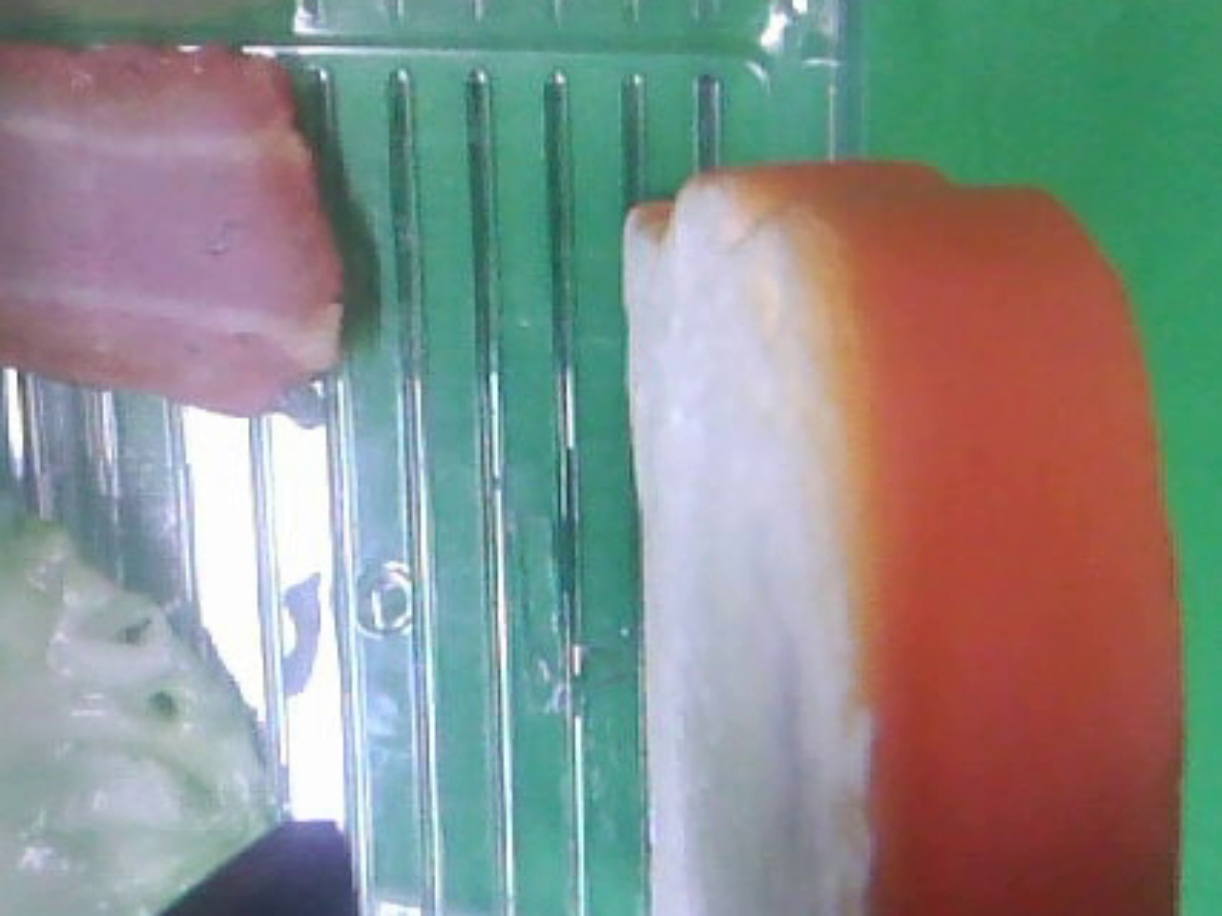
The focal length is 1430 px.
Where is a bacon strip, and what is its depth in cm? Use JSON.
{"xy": [104, 213], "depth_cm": 19.9}
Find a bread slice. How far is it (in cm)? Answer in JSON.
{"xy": [911, 648], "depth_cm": 7.7}
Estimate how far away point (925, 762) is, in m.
0.075
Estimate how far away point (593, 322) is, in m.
0.212
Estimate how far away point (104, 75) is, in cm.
19.8
